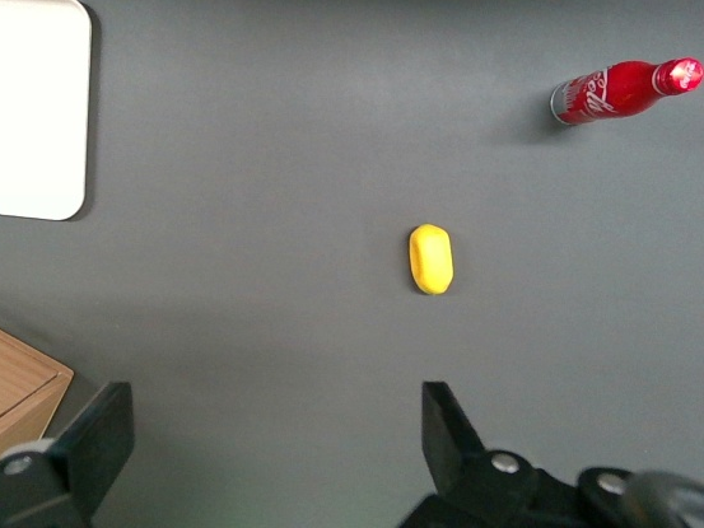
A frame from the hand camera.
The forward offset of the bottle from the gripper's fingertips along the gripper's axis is 31 centimeters.
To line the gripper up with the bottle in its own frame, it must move 14 centimeters up.
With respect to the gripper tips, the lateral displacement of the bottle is 30 centimeters right.
